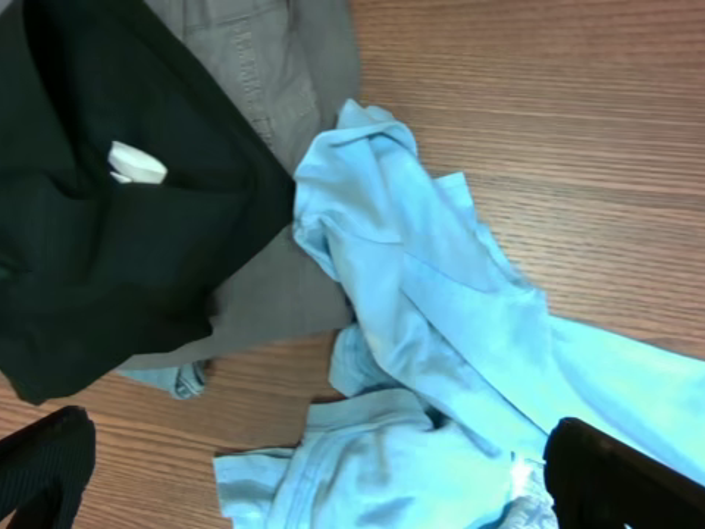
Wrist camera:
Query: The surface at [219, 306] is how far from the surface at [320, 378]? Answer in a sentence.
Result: A straight line from the surface at [320, 378] to the surface at [219, 306] would be 9.7 cm long.
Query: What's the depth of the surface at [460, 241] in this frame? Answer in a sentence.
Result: Measured from the camera, the surface at [460, 241] is 31.0 cm away.
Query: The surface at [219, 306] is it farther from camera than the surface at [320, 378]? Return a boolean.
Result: false
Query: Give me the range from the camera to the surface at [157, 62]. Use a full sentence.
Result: The camera's distance to the surface at [157, 62] comes out to 23.9 cm.
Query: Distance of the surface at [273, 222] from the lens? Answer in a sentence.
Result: In this image, the depth of the surface at [273, 222] is roughly 26.6 cm.
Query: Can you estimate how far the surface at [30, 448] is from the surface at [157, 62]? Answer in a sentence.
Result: The 3D distance between the surface at [157, 62] and the surface at [30, 448] comes to 21.8 cm.
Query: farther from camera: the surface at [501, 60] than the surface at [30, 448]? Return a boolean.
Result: true
